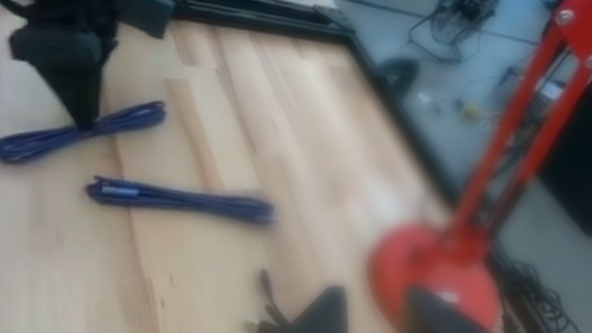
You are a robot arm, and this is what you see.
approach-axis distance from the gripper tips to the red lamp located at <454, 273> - 344 mm
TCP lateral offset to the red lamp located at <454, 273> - 116 mm to the right
